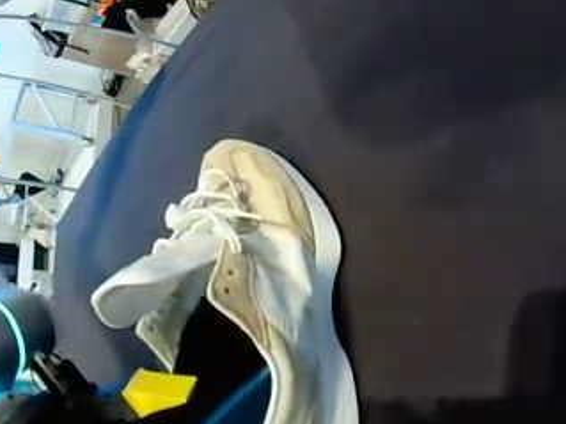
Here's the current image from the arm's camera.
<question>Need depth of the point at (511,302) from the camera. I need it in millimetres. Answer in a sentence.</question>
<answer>That's 188 millimetres.</answer>
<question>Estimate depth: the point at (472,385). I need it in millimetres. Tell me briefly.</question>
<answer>Depth: 188 millimetres.</answer>
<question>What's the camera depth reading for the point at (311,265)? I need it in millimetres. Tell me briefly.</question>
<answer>258 millimetres or so.</answer>
